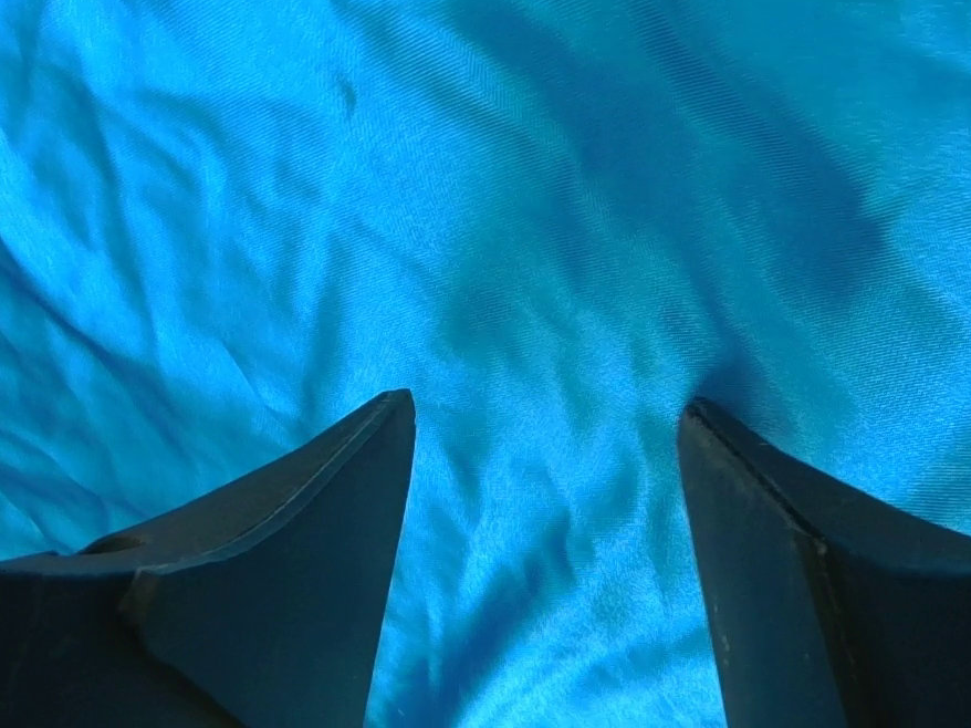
- forward gap from the fingertips along the approach axis to the cloth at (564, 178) (cm): 2.4
- the cloth horizontal offset from tool tip (cm): 0.4 right
